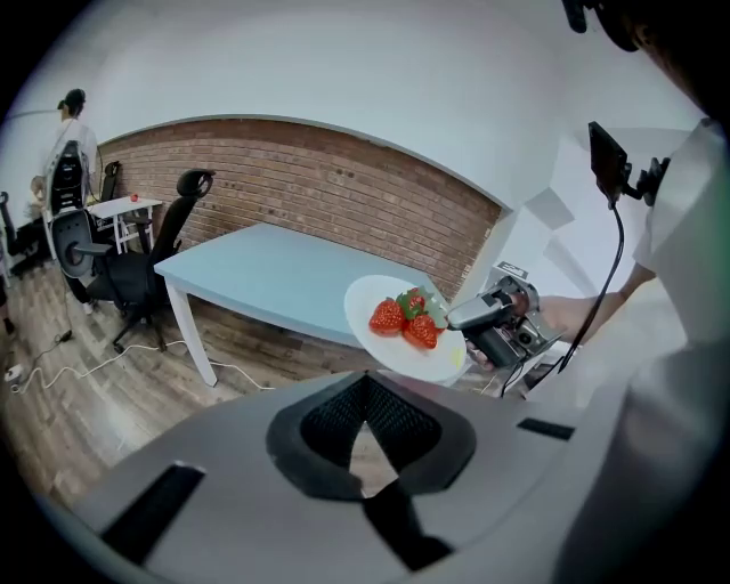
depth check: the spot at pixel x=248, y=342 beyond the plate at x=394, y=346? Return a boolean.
True
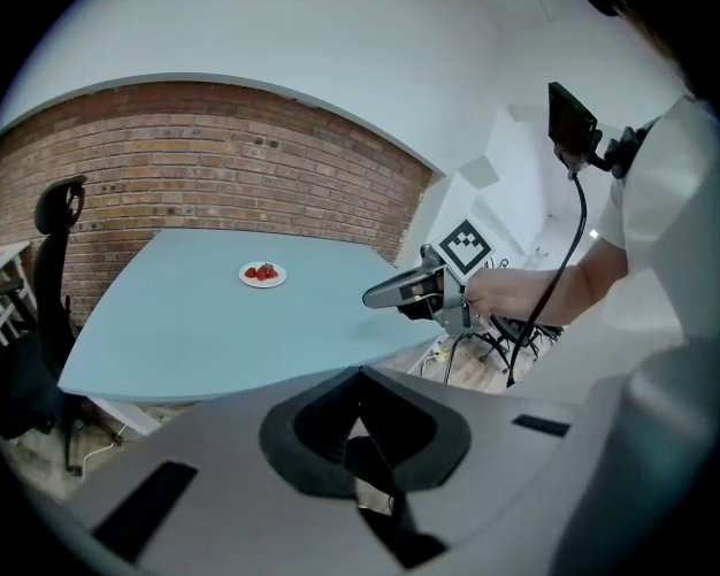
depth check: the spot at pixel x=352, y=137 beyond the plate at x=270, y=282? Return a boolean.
True
